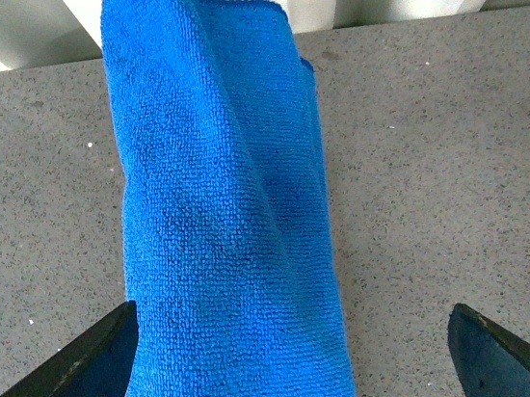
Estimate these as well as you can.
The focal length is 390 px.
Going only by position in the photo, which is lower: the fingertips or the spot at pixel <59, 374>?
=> the spot at pixel <59, 374>
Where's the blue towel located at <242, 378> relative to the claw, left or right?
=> left
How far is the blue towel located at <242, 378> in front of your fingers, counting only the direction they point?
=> 1.1 inches
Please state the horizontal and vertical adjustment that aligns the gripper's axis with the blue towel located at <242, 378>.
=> left by 0.5 inches, down by 2.2 inches
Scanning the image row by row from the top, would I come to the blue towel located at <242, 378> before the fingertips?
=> no
